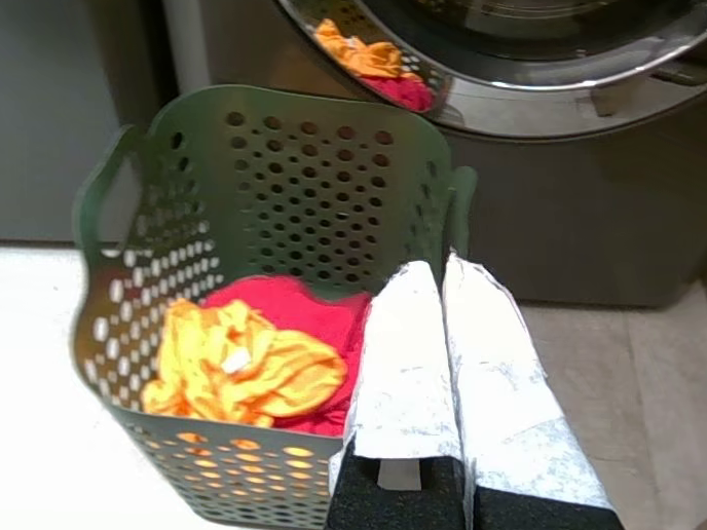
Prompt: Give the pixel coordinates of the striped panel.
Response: This photo doesn't show any striped panel.

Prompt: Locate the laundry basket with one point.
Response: column 300, row 183

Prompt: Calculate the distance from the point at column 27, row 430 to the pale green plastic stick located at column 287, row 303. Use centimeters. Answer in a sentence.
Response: I can't tell, because I don't see any pale green plastic stick.

